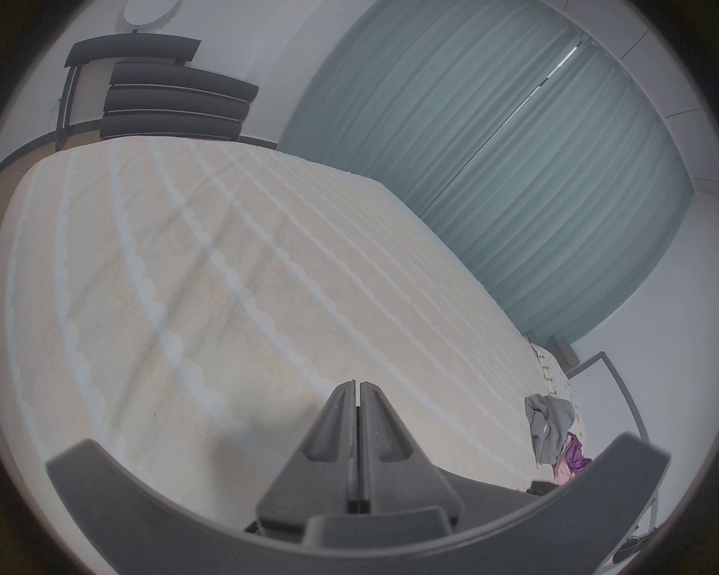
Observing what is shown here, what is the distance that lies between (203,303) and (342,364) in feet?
0.463

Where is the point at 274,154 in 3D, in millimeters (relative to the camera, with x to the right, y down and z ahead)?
(-231, -372, 449)

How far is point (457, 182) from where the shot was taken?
116.5 centimetres

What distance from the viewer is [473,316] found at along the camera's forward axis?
53.6 centimetres

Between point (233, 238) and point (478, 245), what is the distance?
148.2cm

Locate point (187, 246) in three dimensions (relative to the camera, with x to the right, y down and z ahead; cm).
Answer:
(-17.4, -4.3, 15.7)

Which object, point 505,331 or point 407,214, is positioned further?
point 407,214

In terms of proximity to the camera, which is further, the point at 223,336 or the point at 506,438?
the point at 506,438

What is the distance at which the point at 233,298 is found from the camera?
6.31 inches

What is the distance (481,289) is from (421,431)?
3.094 feet

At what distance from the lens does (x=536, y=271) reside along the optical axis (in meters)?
1.107

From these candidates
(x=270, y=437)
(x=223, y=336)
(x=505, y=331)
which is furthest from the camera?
(x=505, y=331)

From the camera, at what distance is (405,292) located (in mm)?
360

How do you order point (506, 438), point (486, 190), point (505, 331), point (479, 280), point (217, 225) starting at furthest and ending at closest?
1. point (479, 280)
2. point (486, 190)
3. point (505, 331)
4. point (506, 438)
5. point (217, 225)

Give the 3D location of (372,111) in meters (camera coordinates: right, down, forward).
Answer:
(0.115, -1.386, 1.197)

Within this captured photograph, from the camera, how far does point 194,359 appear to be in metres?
0.113

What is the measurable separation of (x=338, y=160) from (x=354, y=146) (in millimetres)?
183

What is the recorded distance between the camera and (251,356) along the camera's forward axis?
14.2 cm

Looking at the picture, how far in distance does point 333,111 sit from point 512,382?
2105mm

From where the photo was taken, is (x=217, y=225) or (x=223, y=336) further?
(x=217, y=225)

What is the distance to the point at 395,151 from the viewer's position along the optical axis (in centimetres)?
126.4

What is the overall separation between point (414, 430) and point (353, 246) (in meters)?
0.298

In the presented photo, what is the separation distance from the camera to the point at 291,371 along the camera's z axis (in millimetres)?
155
